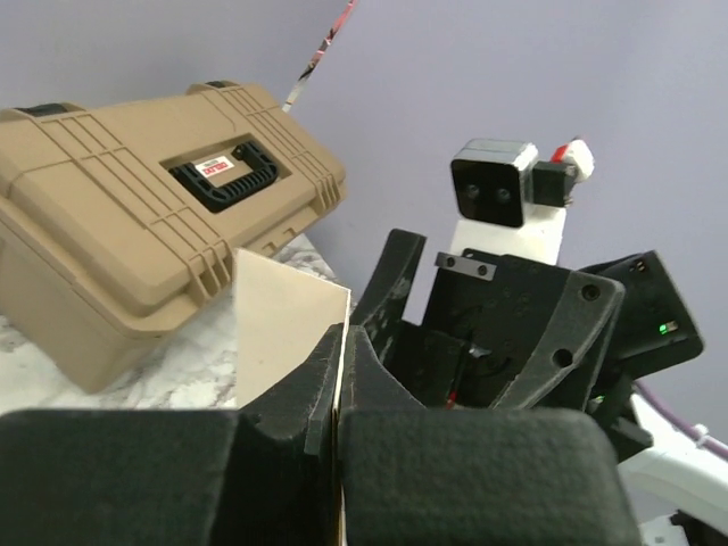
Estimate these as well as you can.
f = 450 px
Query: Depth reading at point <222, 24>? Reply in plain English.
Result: Around 25.2 inches.
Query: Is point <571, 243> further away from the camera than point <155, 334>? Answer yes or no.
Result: yes
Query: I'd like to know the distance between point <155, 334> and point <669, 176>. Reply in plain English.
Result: The distance is about 25.2 inches.
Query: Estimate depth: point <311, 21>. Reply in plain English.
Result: Close to 29.4 inches.
